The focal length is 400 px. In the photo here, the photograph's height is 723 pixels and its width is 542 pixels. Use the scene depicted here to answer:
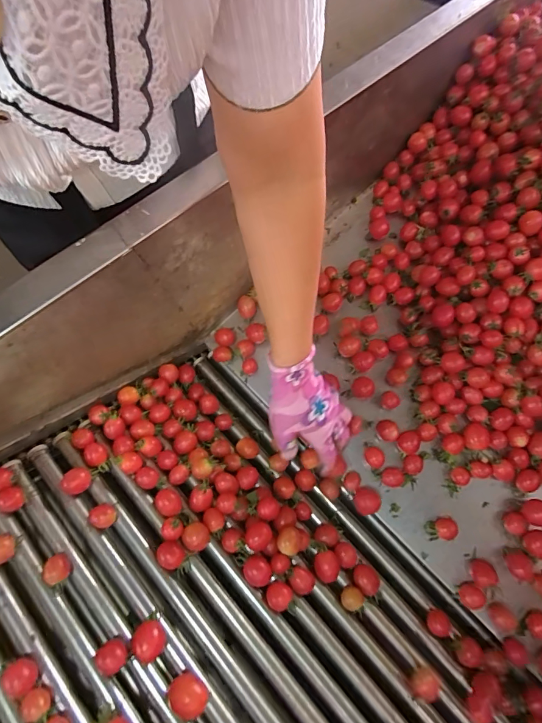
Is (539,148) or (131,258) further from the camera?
(539,148)

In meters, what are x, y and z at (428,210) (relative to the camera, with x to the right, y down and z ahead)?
(0.247, -0.238, 0.625)

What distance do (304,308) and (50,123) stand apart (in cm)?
24.1

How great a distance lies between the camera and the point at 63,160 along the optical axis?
0.26 m

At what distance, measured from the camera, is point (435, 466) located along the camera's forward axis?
536 mm

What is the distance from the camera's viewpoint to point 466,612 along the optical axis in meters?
0.50

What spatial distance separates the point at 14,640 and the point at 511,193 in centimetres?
79.6

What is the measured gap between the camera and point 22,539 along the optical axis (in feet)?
1.39

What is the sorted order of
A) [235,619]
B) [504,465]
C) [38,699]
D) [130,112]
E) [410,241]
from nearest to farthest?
[130,112], [38,699], [235,619], [504,465], [410,241]

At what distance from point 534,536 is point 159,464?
0.47 m

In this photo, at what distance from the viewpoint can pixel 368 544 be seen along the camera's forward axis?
0.53 metres

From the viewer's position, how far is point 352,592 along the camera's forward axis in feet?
1.53

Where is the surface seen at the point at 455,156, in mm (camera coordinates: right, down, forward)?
(286, -317, 618)

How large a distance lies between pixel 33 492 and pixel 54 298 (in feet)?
0.78

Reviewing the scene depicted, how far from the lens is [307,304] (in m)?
0.38

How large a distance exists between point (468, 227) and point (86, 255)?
0.49 metres

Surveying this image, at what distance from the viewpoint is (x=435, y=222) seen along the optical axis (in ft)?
2.00

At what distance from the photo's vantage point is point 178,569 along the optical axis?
0.45 meters

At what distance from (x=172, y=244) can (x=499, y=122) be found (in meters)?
0.53

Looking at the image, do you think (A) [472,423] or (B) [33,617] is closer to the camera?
(B) [33,617]

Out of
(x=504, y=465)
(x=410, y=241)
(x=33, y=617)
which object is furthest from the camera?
(x=410, y=241)

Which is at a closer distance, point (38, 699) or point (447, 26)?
point (38, 699)

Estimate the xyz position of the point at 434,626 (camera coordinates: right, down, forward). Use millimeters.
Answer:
(193, 312, 469)
